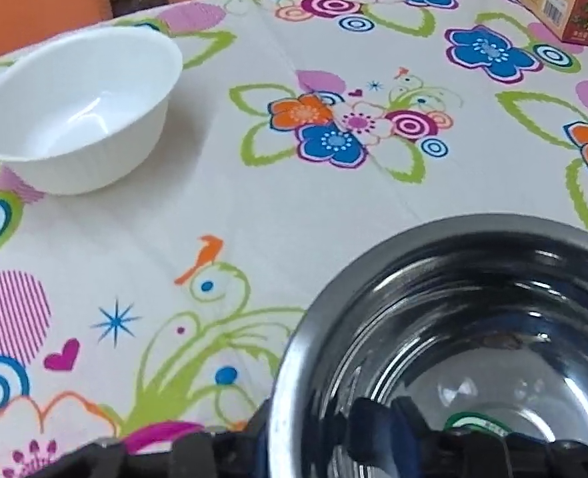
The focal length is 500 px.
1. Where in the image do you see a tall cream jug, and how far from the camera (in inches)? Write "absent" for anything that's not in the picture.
absent
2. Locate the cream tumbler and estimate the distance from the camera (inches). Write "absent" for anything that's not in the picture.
absent
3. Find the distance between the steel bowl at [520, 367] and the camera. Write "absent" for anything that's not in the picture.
The depth is 6.4 in.
